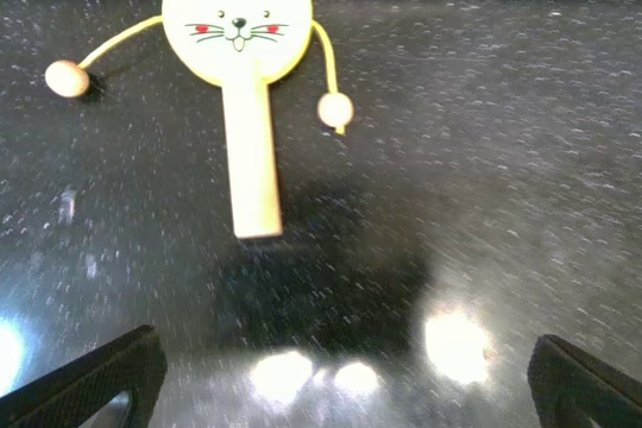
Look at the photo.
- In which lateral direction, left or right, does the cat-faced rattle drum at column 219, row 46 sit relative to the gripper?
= left
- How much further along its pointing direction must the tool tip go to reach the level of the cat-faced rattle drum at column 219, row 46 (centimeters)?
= 7.8
